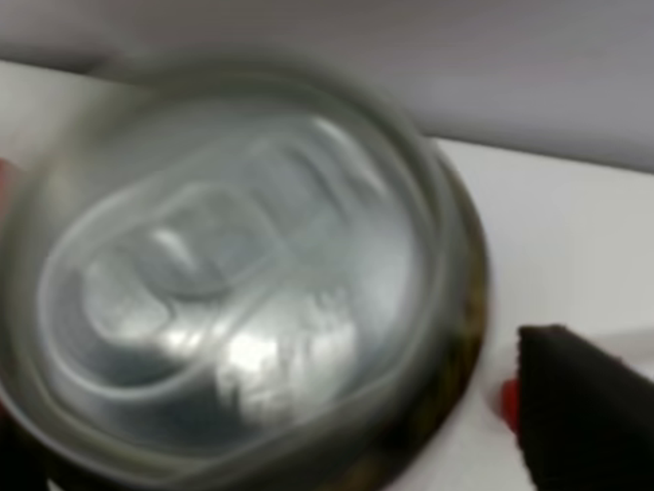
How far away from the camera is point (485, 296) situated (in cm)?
21.5

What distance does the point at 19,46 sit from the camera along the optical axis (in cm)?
23.5

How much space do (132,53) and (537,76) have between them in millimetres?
109

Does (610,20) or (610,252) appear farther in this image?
(610,252)

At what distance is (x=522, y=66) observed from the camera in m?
0.19

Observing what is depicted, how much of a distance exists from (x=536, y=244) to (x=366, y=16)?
8.2 centimetres

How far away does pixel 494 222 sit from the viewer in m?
0.23

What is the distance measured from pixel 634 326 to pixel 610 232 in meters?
0.03

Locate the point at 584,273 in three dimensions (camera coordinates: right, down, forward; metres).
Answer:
(0.069, 0.008, 0.220)

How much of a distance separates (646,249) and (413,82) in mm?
78

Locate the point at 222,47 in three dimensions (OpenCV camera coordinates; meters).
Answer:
(-0.028, -0.052, 0.213)

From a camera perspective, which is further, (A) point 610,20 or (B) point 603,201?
(B) point 603,201

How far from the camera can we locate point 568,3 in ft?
0.55

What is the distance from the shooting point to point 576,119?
215 mm

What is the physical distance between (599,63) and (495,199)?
0.06m

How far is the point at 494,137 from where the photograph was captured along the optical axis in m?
0.24

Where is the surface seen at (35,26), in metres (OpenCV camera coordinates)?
(-0.079, -0.060, 0.219)

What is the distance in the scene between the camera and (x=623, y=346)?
8.30 inches

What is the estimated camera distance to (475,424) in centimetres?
20.9

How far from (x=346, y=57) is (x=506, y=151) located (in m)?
0.06
